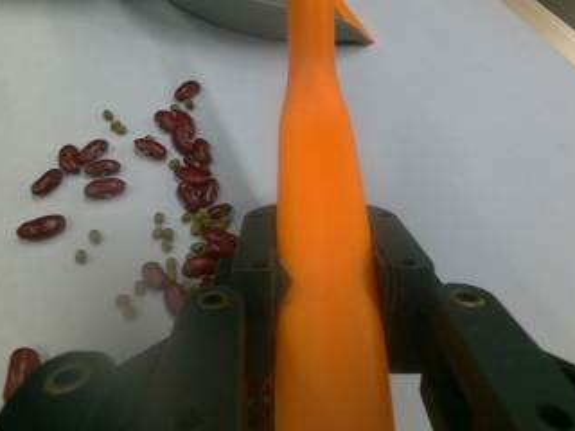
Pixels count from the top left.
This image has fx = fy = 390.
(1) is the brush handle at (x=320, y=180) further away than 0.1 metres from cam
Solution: No.
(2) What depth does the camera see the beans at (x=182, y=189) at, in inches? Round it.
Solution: It's roughly 7 inches from the lens.
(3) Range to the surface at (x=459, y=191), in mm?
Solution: About 202 millimetres.
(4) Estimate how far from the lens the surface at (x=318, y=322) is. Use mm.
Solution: The surface at (x=318, y=322) sits about 75 millimetres away.
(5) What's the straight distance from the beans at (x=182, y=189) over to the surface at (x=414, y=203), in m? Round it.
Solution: Approximately 0.11 metres.
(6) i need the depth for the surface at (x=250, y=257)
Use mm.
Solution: Close to 79 millimetres.
